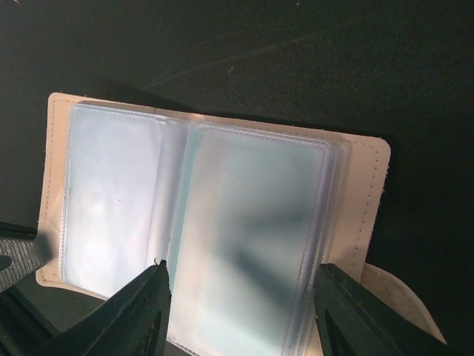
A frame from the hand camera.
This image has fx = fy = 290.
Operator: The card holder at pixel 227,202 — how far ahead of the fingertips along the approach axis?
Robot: The card holder at pixel 227,202: 25 millimeters.
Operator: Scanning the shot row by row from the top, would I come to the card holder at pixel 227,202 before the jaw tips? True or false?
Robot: True.
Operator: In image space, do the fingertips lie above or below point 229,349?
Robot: The fingertips appear above point 229,349 in the image.
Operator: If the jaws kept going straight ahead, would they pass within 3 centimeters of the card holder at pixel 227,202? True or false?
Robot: True.
